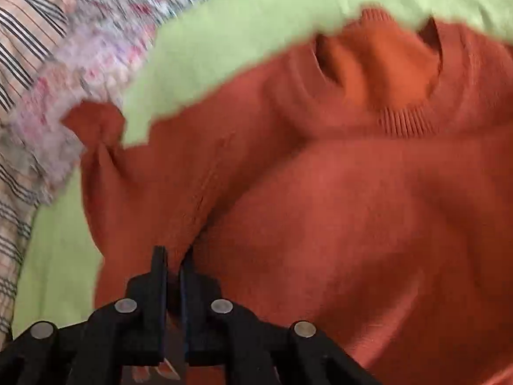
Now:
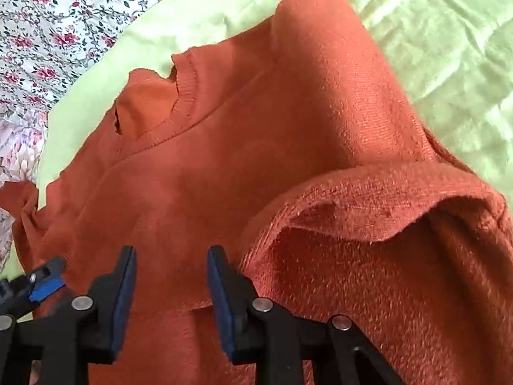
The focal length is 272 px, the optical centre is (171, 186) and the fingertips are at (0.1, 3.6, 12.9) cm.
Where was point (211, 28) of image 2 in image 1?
[461, 9]
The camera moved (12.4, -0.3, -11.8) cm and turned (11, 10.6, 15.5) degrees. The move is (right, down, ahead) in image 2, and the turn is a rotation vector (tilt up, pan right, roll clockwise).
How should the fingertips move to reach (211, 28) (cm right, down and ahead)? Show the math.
Same point in image 1: (461, 9)
Lens distortion: too large to triangulate
Depth by eye ≈ 26.5 cm
Right of the camera ≈ 4.5 cm
Down from the camera ≈ -17.7 cm
From the fingertips = (right, down, depth) - fingertips = (4.5, -17.7, 26.5) - (0.1, 3.6, 12.9) = (4.4, -21.3, 13.6) cm
Would the fingertips close on that exact spot? no
